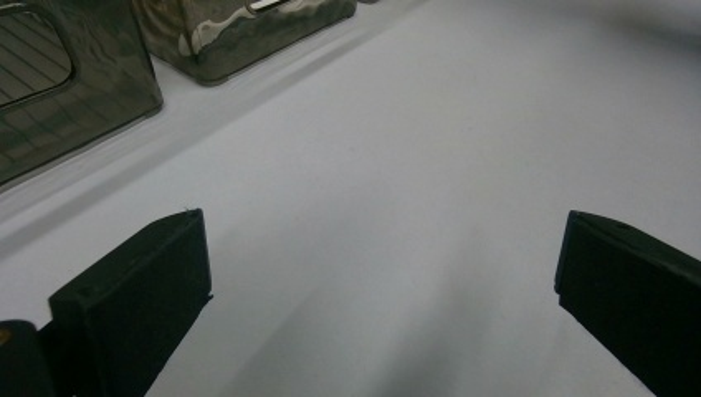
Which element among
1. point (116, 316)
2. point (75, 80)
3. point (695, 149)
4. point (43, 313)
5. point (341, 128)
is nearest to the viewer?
point (116, 316)

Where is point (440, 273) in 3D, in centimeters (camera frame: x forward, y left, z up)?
(14.4, -3.6, -3.0)

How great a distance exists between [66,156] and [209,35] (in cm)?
8.9

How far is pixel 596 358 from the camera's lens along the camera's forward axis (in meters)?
0.13

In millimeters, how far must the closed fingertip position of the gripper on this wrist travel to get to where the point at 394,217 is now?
47

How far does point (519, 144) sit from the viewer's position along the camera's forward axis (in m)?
0.20

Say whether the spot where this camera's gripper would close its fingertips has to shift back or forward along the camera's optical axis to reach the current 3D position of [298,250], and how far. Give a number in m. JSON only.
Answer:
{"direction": "forward", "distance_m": 0.031}

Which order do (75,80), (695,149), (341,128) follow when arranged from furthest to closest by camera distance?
1. (695,149)
2. (341,128)
3. (75,80)

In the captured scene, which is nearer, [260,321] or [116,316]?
[116,316]

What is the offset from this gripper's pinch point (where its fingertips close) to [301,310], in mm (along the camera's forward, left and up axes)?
(15, 27, -33)

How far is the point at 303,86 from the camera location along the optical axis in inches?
8.48

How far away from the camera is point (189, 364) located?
0.11 meters

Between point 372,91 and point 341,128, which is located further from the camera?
point 372,91

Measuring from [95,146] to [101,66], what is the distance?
38mm

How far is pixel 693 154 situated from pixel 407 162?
0.18 metres

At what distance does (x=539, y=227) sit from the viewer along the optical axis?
16.4 centimetres

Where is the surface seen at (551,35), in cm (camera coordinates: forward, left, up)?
(29.9, -16.9, 13.7)

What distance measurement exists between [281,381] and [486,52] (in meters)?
0.26

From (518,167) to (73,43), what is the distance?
0.683ft

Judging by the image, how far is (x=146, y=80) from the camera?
6.80 inches

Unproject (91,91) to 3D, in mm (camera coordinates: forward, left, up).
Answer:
(155, 113, 46)

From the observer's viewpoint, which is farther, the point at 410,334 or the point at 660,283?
the point at 410,334

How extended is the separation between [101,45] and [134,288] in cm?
13.6

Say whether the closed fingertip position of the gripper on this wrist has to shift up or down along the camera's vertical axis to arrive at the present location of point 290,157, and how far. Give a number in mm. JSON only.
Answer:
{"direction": "up", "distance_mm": 27}

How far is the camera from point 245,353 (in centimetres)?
11.7

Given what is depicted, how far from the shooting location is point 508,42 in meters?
0.28

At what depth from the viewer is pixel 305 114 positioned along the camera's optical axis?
0.20m
